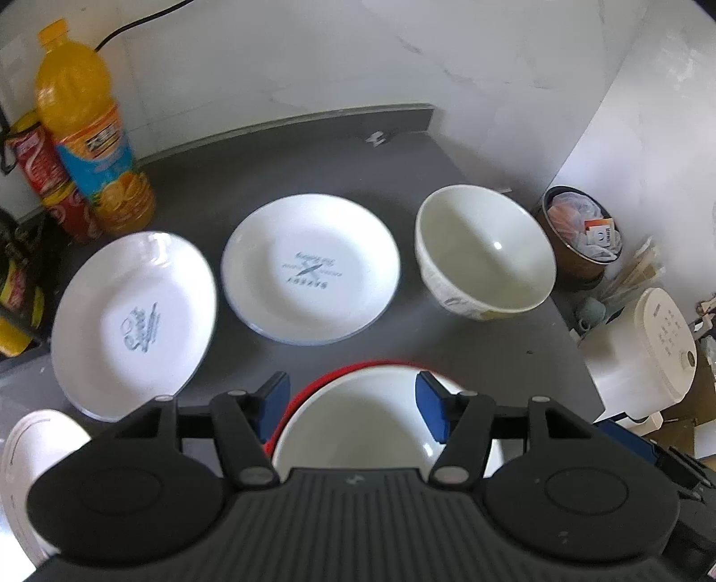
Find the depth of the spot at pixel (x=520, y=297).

About 31.7cm.

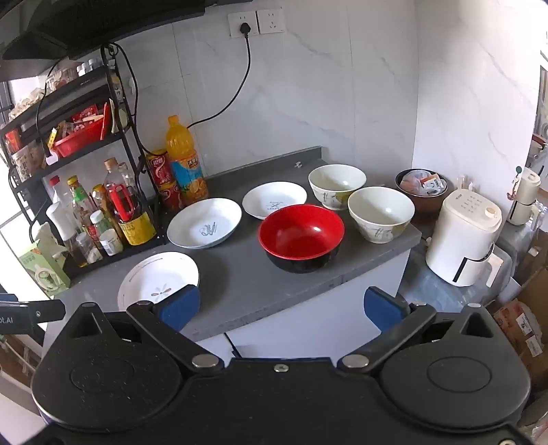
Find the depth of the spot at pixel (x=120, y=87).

About 50.2cm.

